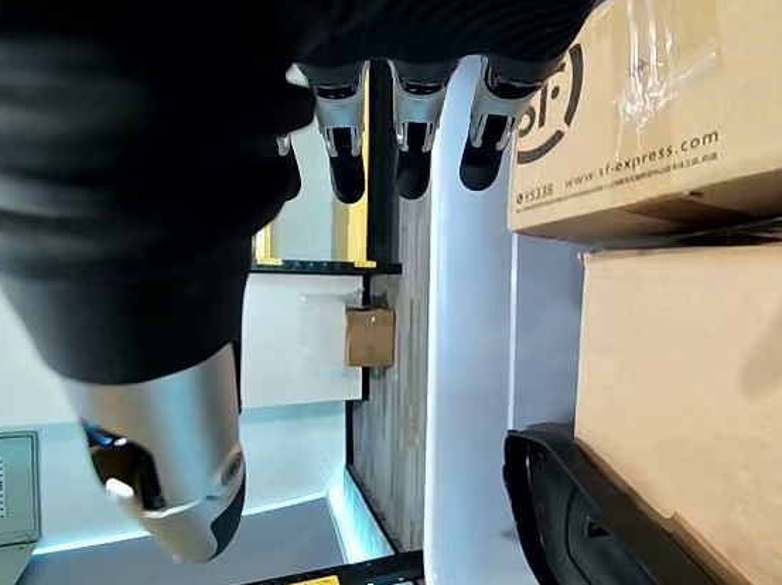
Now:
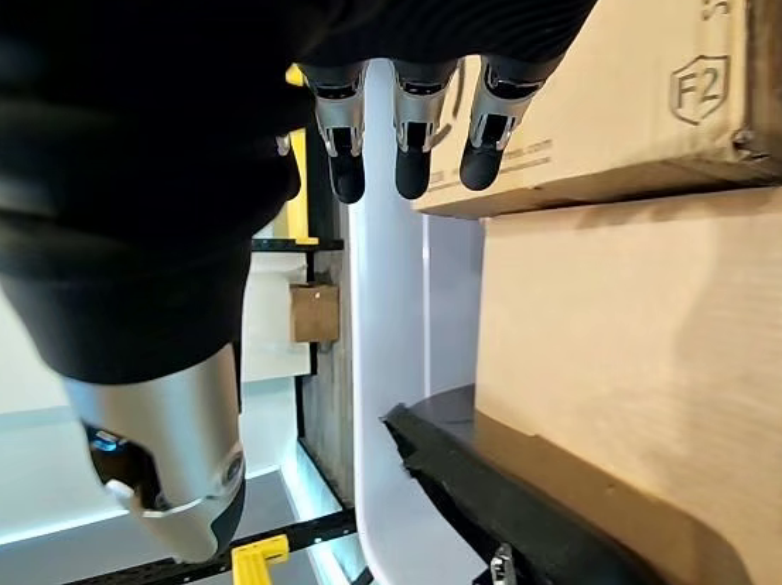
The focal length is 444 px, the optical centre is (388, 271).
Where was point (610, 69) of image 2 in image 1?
out of view
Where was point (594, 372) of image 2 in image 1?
[766, 430]
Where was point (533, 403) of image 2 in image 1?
[665, 462]
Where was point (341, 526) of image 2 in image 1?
[397, 571]
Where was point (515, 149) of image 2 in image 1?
[661, 147]
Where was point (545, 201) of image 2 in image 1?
[687, 212]
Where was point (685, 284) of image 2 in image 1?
out of view
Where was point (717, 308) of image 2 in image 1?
out of view
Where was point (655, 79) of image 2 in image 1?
out of view
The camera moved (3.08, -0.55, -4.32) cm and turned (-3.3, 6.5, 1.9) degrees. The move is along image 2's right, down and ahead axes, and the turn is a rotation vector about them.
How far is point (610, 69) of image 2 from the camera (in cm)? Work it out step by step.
Match in image 1: out of view, so can't triangulate
Depth ≈ 22.7 cm
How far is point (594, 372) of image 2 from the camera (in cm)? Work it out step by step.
Match in image 1: (766, 430)
Lens distortion: small
Without the rotation = (766, 430) rotated by (3.3, -6.5, -1.9) degrees = (685, 379)
Disparity in x = 685 − 594 = 91 px
Pixels from centre = 685 − 388 = 297 px
Depth = (focal length × move right − pixels from centre × move ahead) / disparity = (444 × 3.08 − 297 × (-4.32)) / 91 = (1367.52 − (-1283.04)) / 91 = 2650.56 / 91 = 29.1 cm
